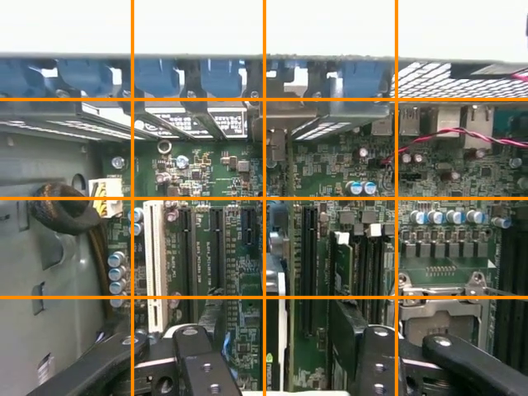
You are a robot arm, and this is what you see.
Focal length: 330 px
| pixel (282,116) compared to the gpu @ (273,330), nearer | Pixel (282,116). |
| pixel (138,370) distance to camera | 8.3 centimetres. |
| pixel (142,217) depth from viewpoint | 21.3 centimetres. |
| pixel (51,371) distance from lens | 16.8 centimetres. |
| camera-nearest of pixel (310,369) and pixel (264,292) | Pixel (264,292). |
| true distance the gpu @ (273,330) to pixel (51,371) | 12.0 centimetres. |
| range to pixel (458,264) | 23.0 centimetres. |
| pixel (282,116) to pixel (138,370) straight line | 8.5 centimetres. |
